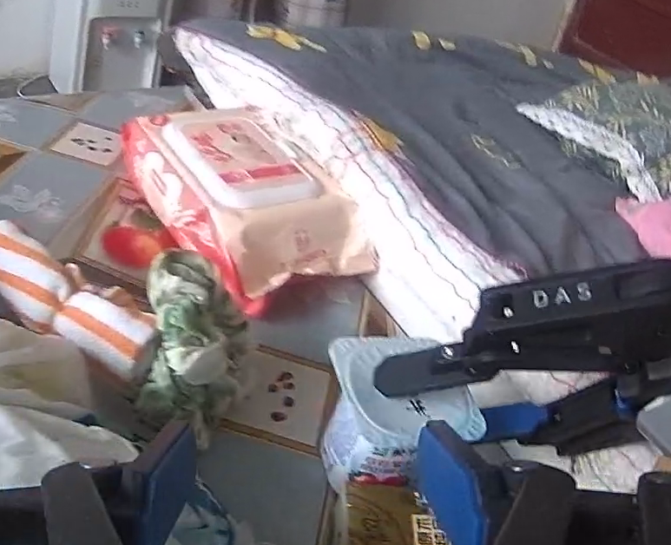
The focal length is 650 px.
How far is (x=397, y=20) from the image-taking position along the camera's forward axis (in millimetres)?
2200

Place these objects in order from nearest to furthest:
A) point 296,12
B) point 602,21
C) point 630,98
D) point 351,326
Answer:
point 351,326, point 630,98, point 296,12, point 602,21

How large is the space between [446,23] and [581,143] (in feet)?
6.02

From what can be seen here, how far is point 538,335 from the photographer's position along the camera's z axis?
0.24 meters

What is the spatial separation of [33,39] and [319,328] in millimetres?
1625

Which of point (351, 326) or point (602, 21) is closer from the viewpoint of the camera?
point (351, 326)

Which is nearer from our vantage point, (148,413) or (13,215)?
(148,413)

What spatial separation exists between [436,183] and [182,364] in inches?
9.84

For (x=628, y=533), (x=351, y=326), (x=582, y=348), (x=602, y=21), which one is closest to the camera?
(x=628, y=533)

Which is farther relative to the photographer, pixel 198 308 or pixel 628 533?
pixel 198 308

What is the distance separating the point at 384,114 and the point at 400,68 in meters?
0.16

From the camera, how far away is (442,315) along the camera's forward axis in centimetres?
38.7

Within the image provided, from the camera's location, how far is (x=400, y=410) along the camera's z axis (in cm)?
27.4

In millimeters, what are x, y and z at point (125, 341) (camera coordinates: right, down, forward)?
(-96, 31, 285)

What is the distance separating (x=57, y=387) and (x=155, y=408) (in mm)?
51

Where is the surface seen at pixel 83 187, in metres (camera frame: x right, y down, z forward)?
(-0.188, -0.064, 0.459)

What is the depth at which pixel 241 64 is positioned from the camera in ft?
1.79

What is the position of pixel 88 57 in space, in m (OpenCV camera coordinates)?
(-0.630, -0.556, 1.522)

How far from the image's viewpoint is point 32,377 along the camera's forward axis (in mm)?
227

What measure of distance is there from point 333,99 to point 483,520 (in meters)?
0.45

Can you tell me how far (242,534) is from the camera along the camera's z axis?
26.1cm

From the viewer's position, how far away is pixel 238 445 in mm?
312

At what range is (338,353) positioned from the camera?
29.1cm
